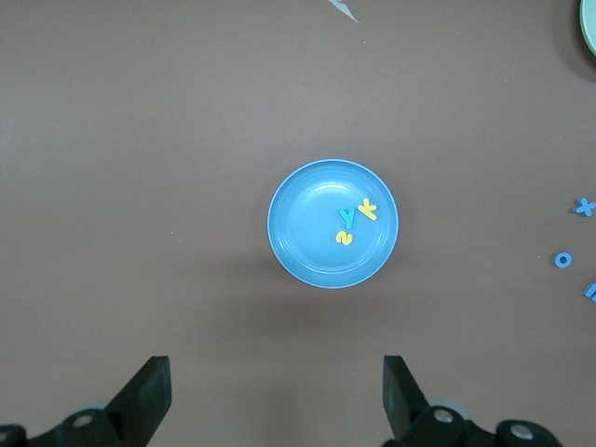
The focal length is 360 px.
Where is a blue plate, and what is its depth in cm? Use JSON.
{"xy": [331, 239], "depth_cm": 56.6}
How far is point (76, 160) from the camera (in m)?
0.574
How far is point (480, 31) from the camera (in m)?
0.524
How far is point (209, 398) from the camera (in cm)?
62.2
